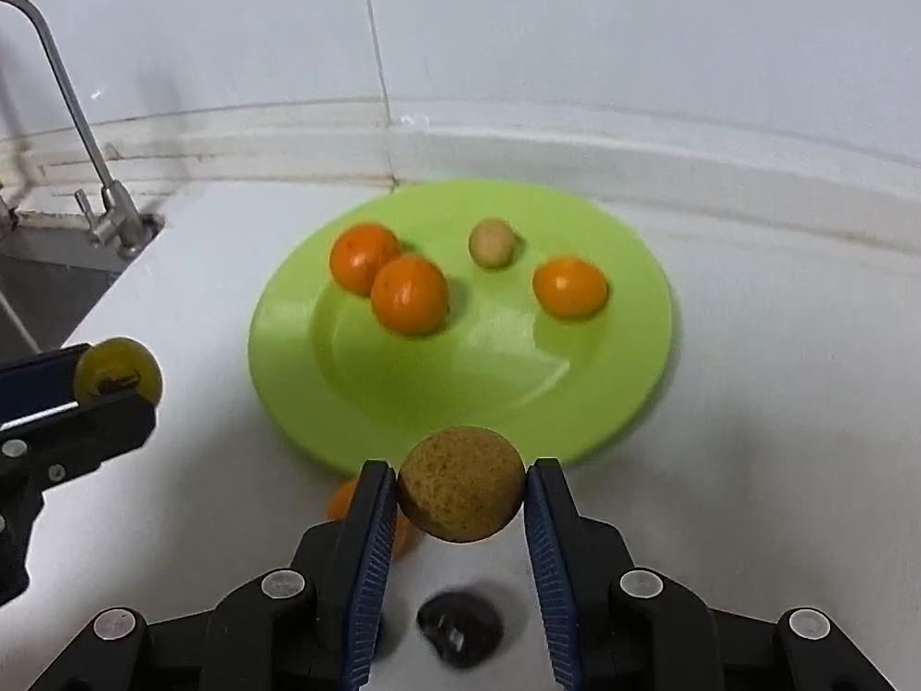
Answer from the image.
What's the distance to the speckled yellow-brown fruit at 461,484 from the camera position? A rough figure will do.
0.11 m

